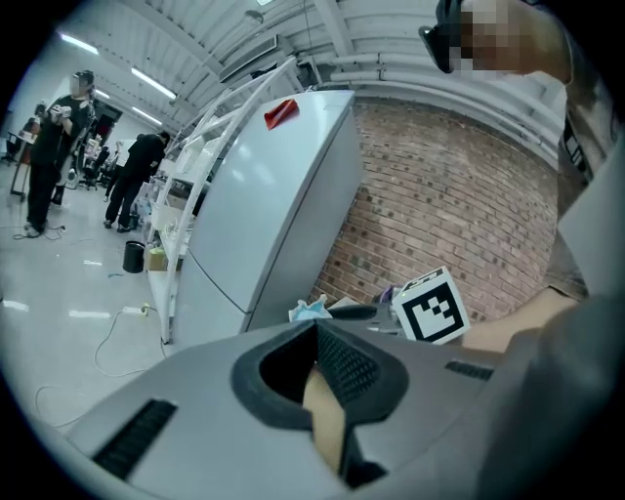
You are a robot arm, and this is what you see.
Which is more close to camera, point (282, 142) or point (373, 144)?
I'd say point (282, 142).
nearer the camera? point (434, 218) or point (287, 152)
Point (287, 152) is closer to the camera.
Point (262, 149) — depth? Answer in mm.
Somewhere near 467mm.
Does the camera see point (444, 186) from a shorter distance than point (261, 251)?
No
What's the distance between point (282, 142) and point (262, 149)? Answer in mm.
Roughly 89mm in a straight line.
